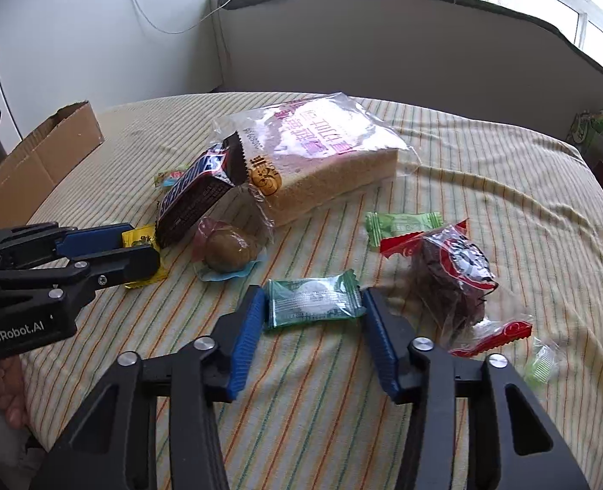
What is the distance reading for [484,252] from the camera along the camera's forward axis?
0.13 meters

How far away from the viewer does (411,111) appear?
241 mm

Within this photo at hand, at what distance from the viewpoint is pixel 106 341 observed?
0.11m

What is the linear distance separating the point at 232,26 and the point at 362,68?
15.63 inches

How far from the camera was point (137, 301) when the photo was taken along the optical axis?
12.6 cm

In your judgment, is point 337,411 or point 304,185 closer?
point 337,411

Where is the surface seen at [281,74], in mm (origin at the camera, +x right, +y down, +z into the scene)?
(-60, -480, 635)

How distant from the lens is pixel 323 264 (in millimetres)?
137

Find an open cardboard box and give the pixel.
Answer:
(37, 164)

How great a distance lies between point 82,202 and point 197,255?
0.536 feet

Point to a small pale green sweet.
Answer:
(543, 364)

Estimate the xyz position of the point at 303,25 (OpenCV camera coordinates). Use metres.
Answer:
(0.001, -0.555, 0.501)

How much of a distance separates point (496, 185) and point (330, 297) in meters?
0.16

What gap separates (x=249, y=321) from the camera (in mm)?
96

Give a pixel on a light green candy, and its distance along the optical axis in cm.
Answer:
[402, 223], 14.6 cm

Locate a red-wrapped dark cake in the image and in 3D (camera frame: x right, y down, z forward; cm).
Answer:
(453, 277), at (6.0, 1.4, 9.2)

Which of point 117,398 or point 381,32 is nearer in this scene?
point 117,398

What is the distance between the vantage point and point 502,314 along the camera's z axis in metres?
0.11

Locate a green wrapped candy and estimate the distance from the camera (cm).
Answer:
(312, 304), 11.8 cm

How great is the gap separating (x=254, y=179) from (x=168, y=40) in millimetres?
639

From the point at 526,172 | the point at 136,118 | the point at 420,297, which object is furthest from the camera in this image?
the point at 136,118

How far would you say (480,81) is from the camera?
1.482 ft
